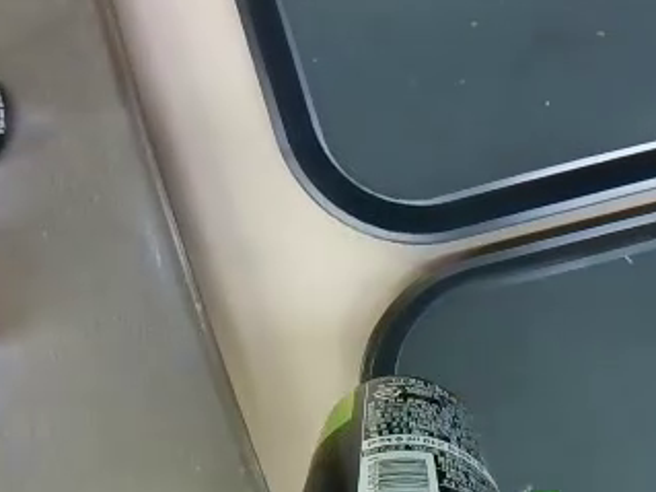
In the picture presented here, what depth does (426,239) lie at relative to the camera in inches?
11.67

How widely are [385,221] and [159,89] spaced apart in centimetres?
11.3

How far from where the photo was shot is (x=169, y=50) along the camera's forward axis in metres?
0.31

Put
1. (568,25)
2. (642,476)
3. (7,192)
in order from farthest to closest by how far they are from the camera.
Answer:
1. (7,192)
2. (642,476)
3. (568,25)

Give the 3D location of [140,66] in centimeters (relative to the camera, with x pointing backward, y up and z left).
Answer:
(-31.3, 7.9, 8.1)

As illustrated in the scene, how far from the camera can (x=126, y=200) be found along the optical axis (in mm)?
321

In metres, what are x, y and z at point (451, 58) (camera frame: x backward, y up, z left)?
(-0.291, 0.076, -0.049)

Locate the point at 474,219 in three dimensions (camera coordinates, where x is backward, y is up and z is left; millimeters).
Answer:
(-300, 11, -59)

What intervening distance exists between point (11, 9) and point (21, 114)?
0.165 feet

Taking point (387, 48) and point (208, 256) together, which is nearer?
point (387, 48)

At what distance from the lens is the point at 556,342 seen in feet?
1.00

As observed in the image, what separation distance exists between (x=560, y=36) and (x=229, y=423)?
222mm

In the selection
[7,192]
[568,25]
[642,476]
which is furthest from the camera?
[7,192]

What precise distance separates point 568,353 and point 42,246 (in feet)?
0.79

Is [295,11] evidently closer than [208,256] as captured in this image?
Yes

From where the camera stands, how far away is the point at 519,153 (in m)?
0.29

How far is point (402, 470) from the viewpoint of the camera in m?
0.15

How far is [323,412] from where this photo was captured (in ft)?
1.07

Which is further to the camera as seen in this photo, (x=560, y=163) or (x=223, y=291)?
(x=223, y=291)

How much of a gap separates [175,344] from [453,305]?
12.5cm

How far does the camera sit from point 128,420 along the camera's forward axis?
340 millimetres

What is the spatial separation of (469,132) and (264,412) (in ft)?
0.50

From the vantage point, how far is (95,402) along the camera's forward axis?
341 mm
